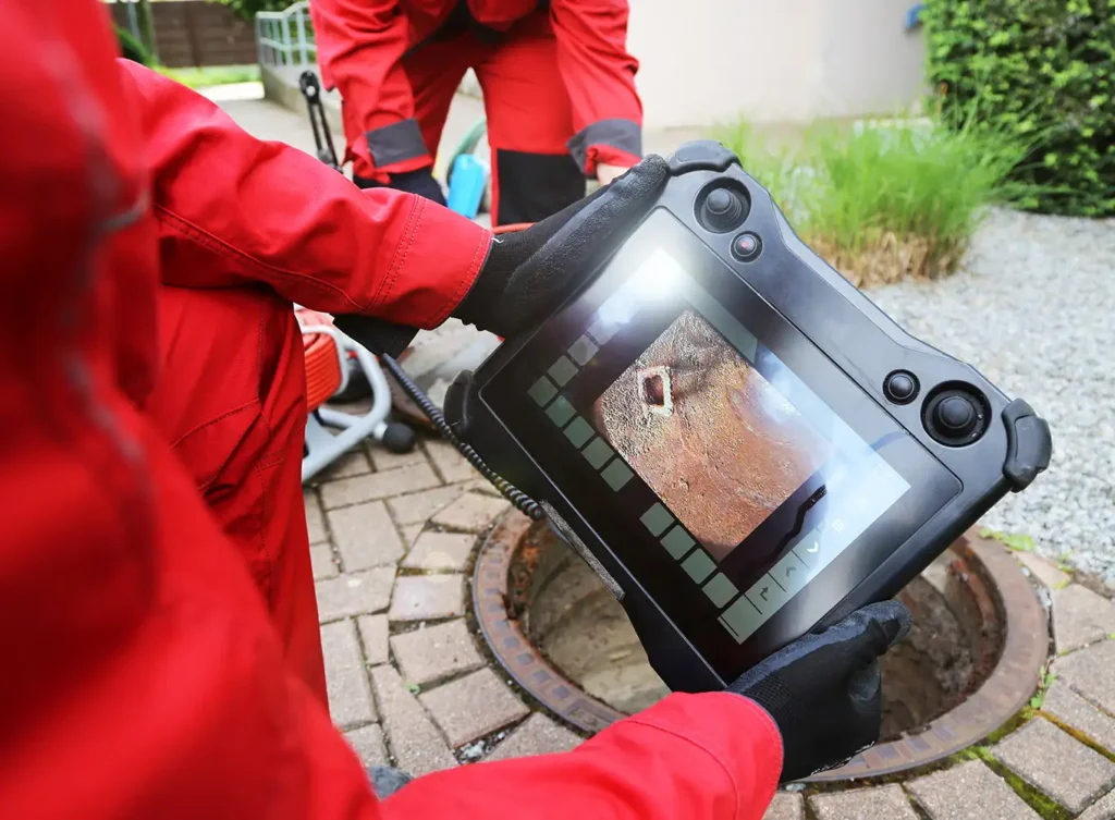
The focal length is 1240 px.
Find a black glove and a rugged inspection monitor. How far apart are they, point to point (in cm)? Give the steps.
Black glove: at (536, 264), depth ≈ 73.3 cm
Rugged inspection monitor: at (740, 431), depth ≈ 71.4 cm
Difference in the image plane ≈ 15.4 cm
Depth difference = 73.3 - 71.4 = 1.9 cm
Distance = √(difference in the image plane² + depth difference²) = √(15.4² + 1.9²) = 15.5 cm
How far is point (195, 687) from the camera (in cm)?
44.4
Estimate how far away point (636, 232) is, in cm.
73.4
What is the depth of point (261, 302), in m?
0.709
